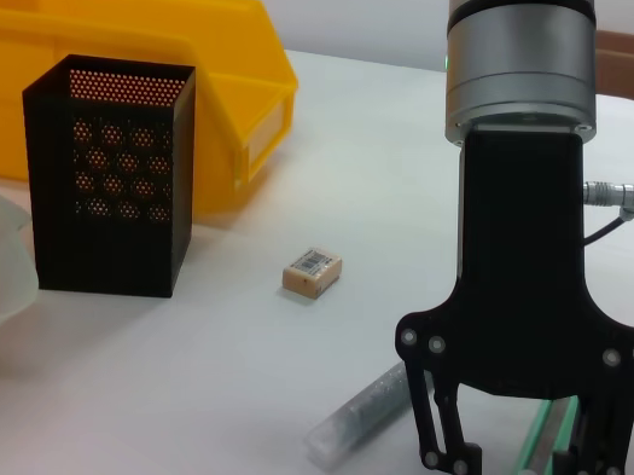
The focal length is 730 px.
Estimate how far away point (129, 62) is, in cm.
41.3
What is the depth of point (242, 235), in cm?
46.9
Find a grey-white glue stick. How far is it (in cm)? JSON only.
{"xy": [356, 415], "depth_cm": 31.1}
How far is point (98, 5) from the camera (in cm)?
56.5
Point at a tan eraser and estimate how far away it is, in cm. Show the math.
Pixel: (309, 272)
Edge pixels: (299, 257), (326, 289)
Size in the image = sqrt((326 - 299)^2 + (289 - 257)^2) = 42 px
Physical size ≈ 2.5 cm
Distance from the camera = focal length * physical size / size in the image = 730 * 2.5 / 42 = 43.5 cm
